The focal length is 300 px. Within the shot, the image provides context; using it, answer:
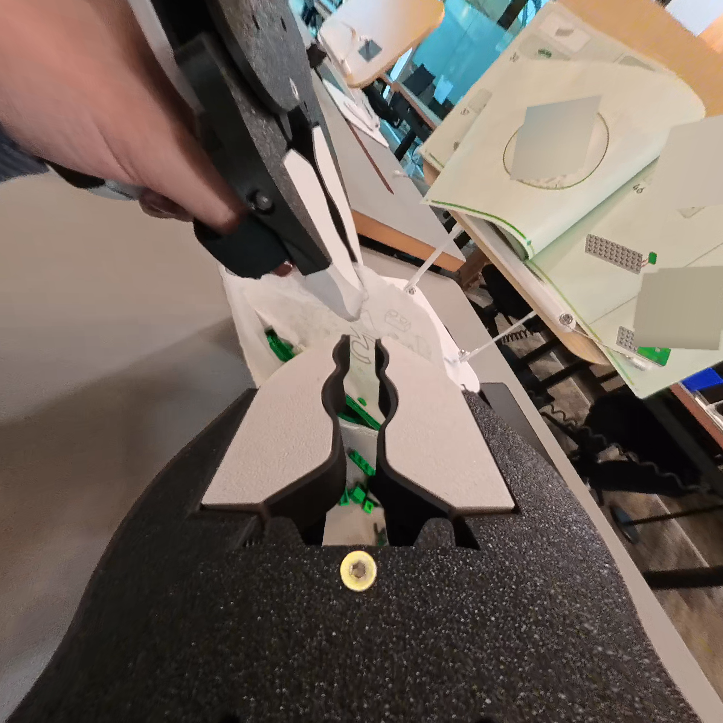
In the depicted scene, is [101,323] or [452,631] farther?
[101,323]

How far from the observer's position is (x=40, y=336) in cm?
18.8

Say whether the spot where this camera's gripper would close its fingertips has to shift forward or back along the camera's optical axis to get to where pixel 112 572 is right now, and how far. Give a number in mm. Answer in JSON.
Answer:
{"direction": "back", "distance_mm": 91}

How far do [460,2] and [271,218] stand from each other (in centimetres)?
690.6

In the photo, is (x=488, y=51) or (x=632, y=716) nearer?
(x=632, y=716)

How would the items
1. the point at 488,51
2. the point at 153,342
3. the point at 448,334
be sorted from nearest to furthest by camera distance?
the point at 153,342 → the point at 448,334 → the point at 488,51

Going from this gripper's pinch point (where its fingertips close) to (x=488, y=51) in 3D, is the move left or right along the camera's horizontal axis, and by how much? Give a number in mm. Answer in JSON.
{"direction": "right", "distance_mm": 1771}

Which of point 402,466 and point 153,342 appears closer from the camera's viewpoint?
point 402,466

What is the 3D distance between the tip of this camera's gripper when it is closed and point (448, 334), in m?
0.400

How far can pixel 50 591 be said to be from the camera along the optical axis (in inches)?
5.41

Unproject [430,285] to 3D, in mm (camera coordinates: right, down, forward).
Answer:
(136, -150, 599)

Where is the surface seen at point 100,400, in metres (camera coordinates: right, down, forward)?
(-0.162, 0.024, 0.188)

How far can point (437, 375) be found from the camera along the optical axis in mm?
101

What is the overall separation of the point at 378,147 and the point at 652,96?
0.657 meters

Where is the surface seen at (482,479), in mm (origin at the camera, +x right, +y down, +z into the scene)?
(27, 26, 68)

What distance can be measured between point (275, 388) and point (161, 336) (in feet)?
0.618

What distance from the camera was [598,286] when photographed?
0.308 metres

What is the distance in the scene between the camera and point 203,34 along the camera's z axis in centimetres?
7.3

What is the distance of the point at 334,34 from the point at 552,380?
186.0 cm

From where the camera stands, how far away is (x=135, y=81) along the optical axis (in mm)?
89

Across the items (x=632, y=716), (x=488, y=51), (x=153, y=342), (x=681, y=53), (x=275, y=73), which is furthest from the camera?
(x=488, y=51)

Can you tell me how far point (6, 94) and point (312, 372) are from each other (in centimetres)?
11.2

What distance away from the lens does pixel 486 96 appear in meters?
0.332

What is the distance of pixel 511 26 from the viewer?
13.462 feet

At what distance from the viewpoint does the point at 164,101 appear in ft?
0.305

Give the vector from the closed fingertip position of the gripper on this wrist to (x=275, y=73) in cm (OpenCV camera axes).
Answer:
(-2.8, -8.3, -4.6)

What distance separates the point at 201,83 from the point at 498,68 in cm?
40.0
